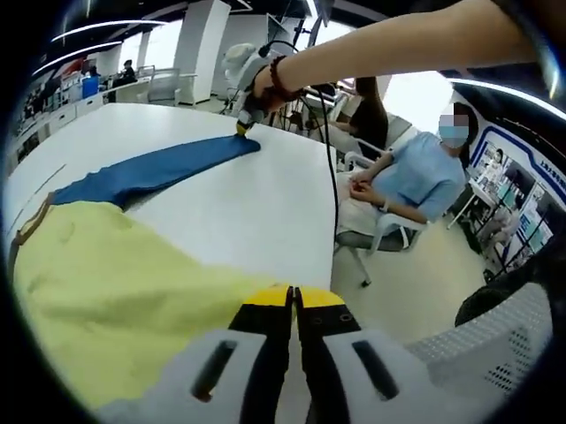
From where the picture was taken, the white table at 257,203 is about 237 millimetres away.
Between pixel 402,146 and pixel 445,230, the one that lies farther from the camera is pixel 445,230.
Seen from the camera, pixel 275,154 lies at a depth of 365 millimetres.
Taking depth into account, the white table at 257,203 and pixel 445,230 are 3122 millimetres apart.
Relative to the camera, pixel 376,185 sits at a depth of 839 millimetres.
